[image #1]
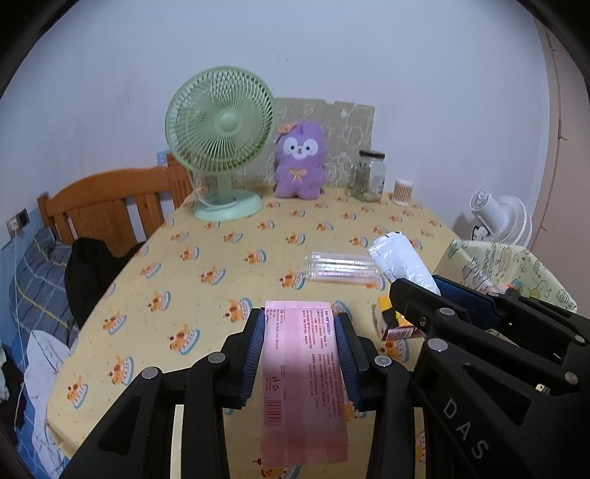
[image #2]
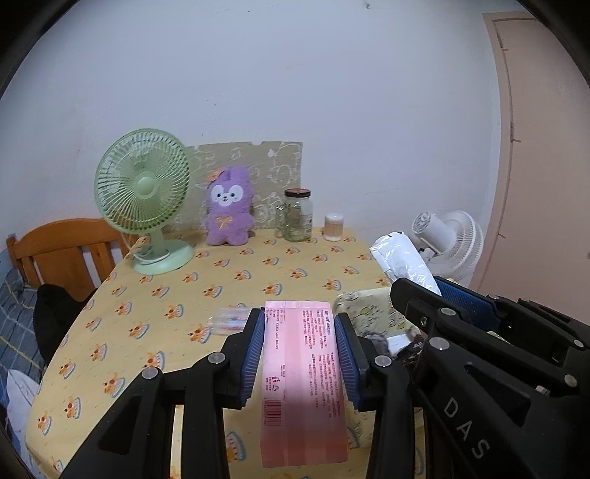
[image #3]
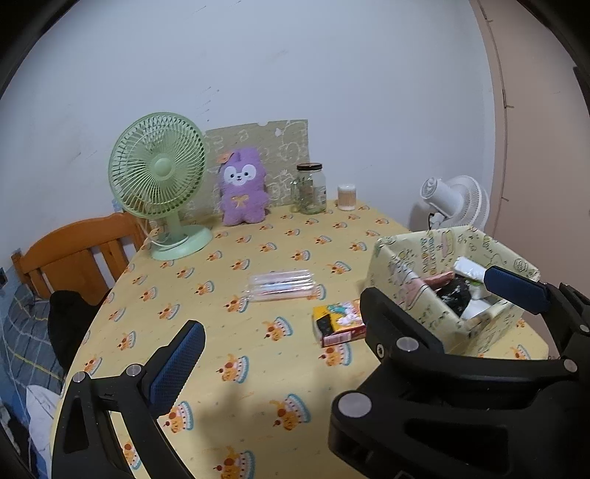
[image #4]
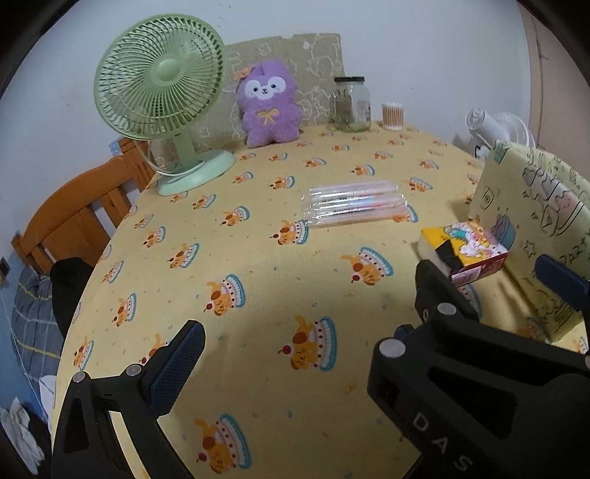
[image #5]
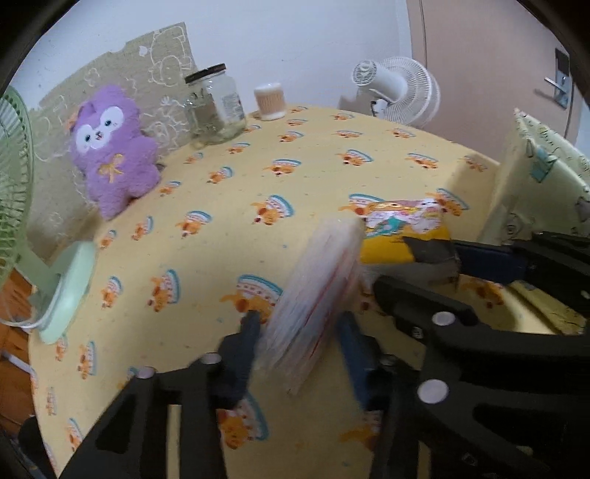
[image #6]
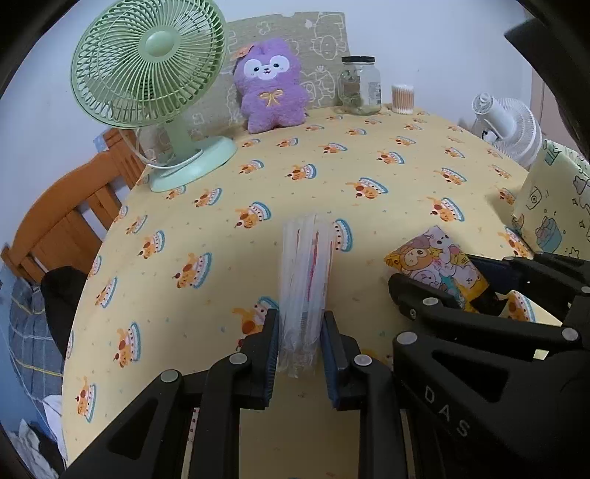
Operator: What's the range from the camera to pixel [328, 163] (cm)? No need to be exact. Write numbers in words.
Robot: Twenty-six centimetres.
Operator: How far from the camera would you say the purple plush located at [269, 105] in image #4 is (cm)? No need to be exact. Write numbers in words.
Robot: Forty-one centimetres.
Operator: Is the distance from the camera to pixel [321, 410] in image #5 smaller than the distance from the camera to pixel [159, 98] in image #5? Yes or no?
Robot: Yes.
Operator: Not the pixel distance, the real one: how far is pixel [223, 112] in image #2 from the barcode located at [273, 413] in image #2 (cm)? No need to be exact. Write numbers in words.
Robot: Seventy-one centimetres.
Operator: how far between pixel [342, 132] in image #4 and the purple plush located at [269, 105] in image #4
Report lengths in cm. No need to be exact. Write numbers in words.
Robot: Eighteen centimetres.
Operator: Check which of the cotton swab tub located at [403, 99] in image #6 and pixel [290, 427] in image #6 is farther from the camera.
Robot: The cotton swab tub located at [403, 99] in image #6.
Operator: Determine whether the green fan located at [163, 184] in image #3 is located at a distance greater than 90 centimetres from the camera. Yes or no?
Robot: No.
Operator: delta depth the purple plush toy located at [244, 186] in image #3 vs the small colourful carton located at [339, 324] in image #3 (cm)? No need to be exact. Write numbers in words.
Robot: Thirty-three centimetres.
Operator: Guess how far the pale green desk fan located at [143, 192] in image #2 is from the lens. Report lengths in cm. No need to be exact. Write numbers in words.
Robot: Thirty-five centimetres.
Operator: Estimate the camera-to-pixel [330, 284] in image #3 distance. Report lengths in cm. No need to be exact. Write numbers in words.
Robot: Thirty-six centimetres.
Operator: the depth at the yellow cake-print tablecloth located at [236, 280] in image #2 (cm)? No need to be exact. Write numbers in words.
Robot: Forty-six centimetres.
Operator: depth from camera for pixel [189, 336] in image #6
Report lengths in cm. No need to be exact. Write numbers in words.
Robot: Fourteen centimetres.
